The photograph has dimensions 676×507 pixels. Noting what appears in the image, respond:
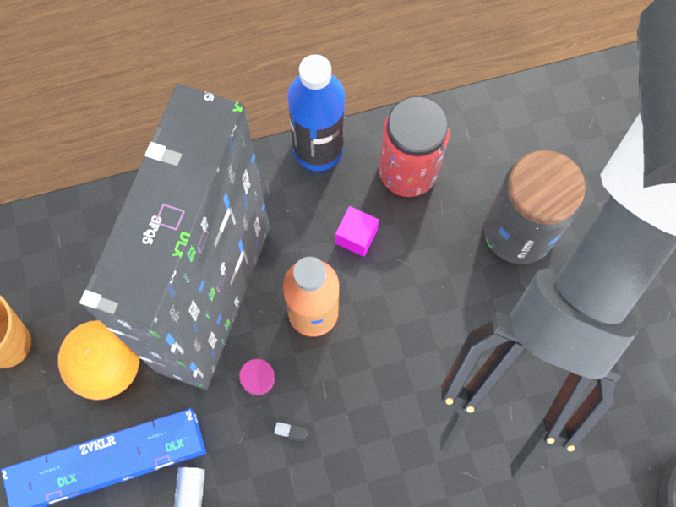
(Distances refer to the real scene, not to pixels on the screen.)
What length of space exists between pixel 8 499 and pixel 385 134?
52.2cm

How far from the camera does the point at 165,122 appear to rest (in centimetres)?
71.6

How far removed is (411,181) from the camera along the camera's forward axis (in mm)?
977

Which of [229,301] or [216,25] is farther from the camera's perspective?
[216,25]

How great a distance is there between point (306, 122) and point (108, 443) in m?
0.38

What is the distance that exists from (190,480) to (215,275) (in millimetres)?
228

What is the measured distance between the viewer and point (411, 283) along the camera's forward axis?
999 millimetres

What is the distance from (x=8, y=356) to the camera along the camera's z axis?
3.021 ft

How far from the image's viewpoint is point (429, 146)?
0.91 metres

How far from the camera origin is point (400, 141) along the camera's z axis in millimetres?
911

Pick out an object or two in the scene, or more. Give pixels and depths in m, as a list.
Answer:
- cap (257, 377): 0.950 m

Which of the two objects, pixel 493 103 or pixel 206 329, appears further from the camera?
pixel 493 103

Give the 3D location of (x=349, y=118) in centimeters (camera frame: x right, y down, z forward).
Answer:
(1.3, -15.6, 105.7)

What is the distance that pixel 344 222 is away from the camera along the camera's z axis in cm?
98.3

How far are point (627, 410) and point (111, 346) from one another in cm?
53.8

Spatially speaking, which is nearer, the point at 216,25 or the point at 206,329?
the point at 206,329

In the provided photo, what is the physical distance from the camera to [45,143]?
1.77 meters

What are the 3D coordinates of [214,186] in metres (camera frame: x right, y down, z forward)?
(-0.097, -0.053, 0.714)
